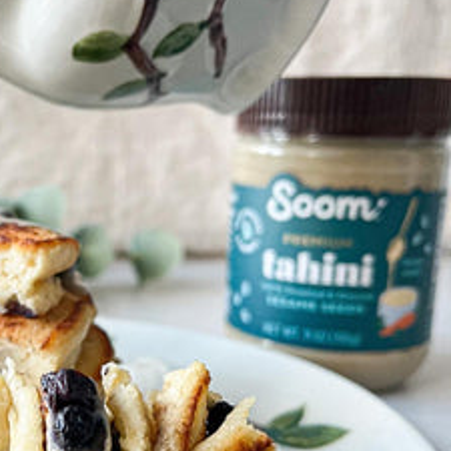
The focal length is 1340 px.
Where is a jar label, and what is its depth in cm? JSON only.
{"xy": [333, 265], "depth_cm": 47.6}
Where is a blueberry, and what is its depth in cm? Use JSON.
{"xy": [69, 389], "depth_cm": 32.4}
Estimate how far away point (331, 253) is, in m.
0.476
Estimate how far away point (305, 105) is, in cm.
46.7
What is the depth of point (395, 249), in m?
0.472
